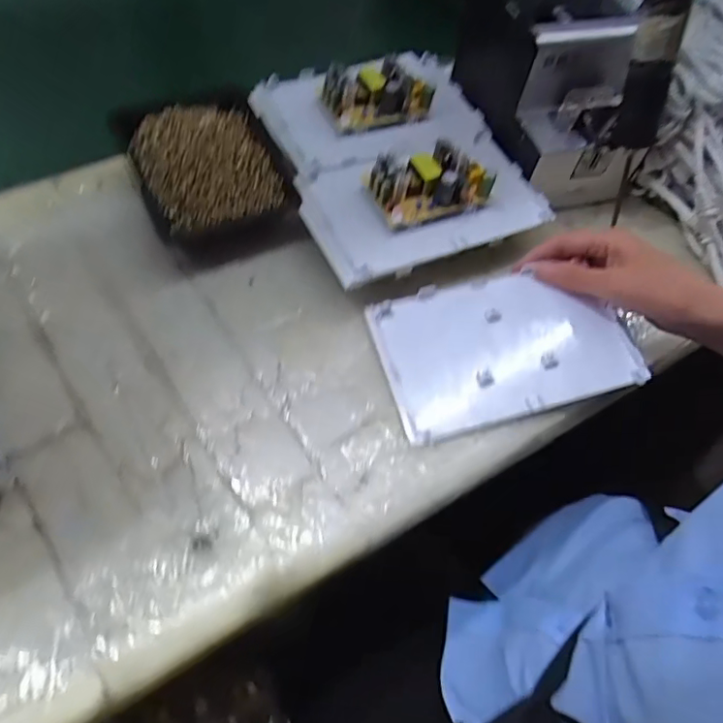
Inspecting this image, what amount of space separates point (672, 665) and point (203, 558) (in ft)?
0.86

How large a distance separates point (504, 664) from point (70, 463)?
1.179 ft

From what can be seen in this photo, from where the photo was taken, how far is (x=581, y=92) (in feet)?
1.65

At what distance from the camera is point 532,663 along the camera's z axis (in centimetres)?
42.9

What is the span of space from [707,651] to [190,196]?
0.43 metres

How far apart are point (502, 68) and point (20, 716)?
627 mm

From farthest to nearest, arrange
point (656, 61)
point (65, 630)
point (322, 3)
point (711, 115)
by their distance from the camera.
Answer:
point (322, 3) → point (711, 115) → point (656, 61) → point (65, 630)

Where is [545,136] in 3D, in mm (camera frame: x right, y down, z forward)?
(164, -201, 511)

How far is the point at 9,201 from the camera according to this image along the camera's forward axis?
0.49 meters

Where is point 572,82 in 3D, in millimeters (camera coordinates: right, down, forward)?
(186, -246, 506)

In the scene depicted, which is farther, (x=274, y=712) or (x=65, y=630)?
(x=274, y=712)

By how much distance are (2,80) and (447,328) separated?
2.919 ft

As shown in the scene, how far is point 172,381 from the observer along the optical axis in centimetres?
43.3

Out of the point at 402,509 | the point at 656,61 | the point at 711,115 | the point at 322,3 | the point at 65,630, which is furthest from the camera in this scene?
the point at 322,3

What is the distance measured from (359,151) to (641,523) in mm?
410

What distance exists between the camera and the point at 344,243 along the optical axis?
1.468ft

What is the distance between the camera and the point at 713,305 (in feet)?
1.39

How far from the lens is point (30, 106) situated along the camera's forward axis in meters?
0.96

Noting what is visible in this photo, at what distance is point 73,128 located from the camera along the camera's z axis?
101.5 cm

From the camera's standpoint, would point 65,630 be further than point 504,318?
No

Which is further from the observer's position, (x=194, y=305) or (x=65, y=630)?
(x=194, y=305)

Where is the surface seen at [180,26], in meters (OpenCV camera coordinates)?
(-0.274, -0.508, 0.868)

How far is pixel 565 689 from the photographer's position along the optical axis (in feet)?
1.27
